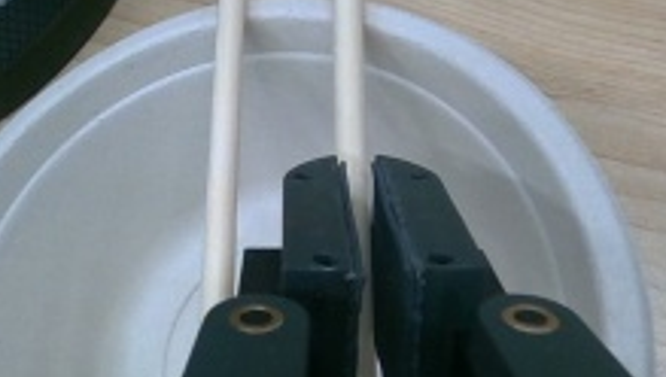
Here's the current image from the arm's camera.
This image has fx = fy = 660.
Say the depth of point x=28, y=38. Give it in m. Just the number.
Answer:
0.200
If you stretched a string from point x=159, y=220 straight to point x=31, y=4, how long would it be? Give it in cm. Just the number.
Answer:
9.1
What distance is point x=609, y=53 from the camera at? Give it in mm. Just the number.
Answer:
172
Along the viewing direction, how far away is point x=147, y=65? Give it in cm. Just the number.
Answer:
14.5
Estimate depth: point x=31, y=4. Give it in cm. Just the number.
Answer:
20.1
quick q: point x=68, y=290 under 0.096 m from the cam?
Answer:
no
